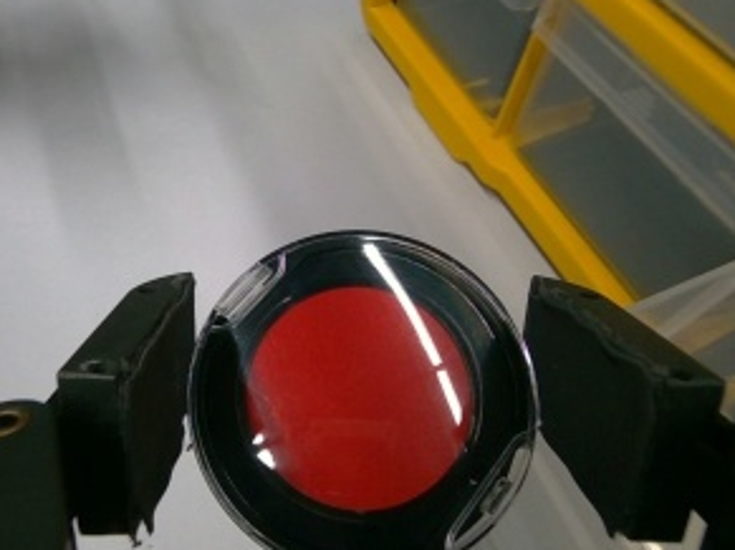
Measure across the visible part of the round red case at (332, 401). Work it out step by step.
Physical size: about 5.0 cm
Opposite edges: (190, 401), (534, 401)
Size in pixels = 534 - 190 = 344 px
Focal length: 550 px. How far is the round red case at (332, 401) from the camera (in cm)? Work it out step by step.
Depth = focal length * physical size / size in pixels = 550 * 5.0 / 344 = 8.0 cm
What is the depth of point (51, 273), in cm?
26.1
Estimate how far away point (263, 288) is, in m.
0.086
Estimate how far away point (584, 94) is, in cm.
21.9
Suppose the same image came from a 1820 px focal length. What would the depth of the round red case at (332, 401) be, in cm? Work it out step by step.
Depth = focal length * physical size / size in pixels = 1820 * 5.0 / 344 = 26.5 cm
